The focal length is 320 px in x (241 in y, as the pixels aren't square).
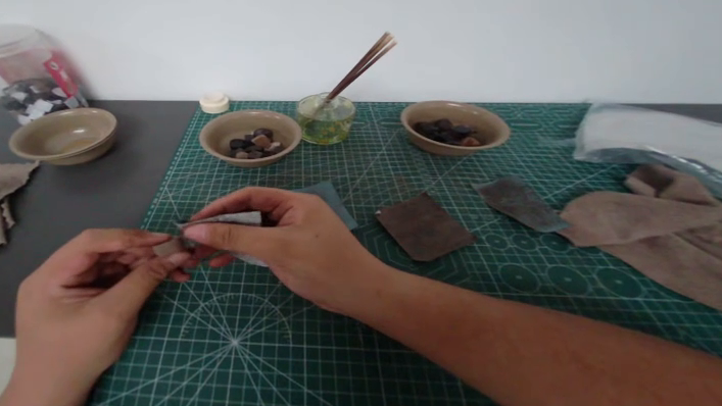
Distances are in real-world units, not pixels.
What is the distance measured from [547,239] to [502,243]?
0.04 metres

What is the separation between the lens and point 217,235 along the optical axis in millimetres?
193

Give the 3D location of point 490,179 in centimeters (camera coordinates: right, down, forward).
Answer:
(13.2, -3.8, 39.3)

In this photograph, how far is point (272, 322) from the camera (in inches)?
10.08

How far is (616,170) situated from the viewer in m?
0.44

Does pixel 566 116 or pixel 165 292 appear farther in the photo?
pixel 566 116

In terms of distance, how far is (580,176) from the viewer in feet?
1.38

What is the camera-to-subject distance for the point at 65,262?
157 mm

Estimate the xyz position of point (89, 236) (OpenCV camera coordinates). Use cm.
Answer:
(-15.8, 3.0, 16.3)

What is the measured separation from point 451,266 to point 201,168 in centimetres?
27.6

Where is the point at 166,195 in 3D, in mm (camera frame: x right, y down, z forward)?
(-202, -6, 301)

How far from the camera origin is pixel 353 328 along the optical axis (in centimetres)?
26.9

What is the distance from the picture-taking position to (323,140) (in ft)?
1.24

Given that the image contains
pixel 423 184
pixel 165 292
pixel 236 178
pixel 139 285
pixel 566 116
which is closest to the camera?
pixel 139 285

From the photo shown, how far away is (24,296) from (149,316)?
96 mm

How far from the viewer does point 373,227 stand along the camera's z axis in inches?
12.75

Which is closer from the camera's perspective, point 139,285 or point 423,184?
point 139,285

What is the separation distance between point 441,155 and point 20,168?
19.69 inches

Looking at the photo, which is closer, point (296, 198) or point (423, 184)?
point (296, 198)

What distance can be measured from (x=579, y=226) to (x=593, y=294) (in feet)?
0.23

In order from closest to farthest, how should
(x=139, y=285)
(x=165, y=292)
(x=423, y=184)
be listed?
1. (x=139, y=285)
2. (x=165, y=292)
3. (x=423, y=184)

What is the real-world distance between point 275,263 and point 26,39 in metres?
0.44

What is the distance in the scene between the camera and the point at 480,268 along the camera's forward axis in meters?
0.32
